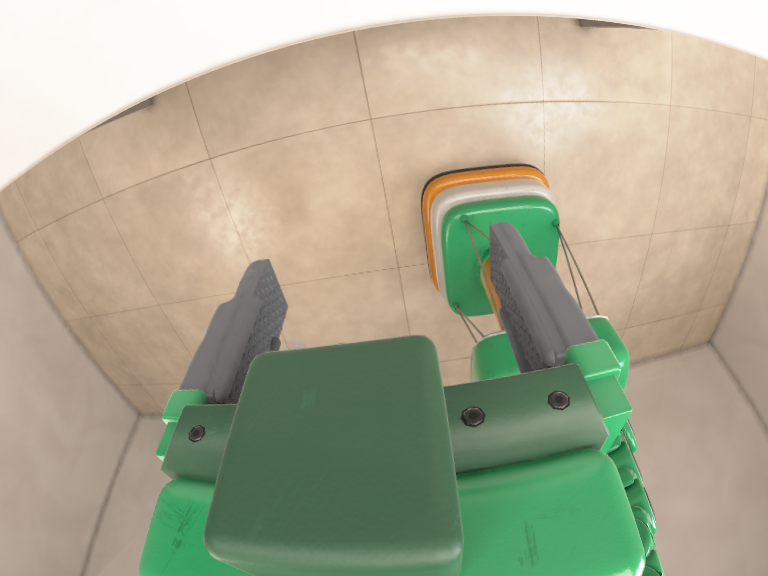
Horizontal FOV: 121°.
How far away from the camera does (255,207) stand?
1.30 meters

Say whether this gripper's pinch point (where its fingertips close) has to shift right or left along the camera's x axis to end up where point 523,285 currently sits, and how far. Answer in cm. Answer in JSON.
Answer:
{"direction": "right", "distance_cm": 4.5}

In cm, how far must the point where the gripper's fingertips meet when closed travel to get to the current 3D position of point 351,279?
134.8

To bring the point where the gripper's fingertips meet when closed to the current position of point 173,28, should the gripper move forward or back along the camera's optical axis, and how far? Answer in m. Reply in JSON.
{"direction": "forward", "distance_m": 0.178}

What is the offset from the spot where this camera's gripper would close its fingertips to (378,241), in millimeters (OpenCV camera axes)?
(-20, -170, 1236)

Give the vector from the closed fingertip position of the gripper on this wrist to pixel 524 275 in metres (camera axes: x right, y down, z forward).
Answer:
(0.047, 0.005, -0.044)

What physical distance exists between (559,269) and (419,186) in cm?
73.6

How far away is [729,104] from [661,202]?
2.020 feet

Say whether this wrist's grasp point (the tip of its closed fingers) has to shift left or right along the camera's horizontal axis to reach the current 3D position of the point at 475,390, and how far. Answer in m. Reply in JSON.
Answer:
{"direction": "right", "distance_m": 0.020}

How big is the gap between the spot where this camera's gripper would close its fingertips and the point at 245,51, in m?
0.40

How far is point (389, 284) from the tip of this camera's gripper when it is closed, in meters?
1.36

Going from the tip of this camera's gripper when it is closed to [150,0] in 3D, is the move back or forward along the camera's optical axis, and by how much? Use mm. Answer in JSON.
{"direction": "forward", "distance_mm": 147}

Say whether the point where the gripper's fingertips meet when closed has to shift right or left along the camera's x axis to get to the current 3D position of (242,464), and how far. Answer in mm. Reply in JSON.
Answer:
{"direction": "left", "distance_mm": 17}

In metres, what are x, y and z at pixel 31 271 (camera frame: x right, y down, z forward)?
(-2.079, -0.097, 1.428)

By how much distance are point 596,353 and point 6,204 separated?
241.2cm

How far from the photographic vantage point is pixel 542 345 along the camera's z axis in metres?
0.09

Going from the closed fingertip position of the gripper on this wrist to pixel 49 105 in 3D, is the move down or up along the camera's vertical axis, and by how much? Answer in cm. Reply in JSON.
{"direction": "up", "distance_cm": 29.2}

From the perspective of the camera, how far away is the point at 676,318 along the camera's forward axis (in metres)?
1.68

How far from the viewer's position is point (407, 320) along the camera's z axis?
1637 mm

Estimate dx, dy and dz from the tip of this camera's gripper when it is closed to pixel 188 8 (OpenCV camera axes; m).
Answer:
(-0.250, -0.350, 0.164)
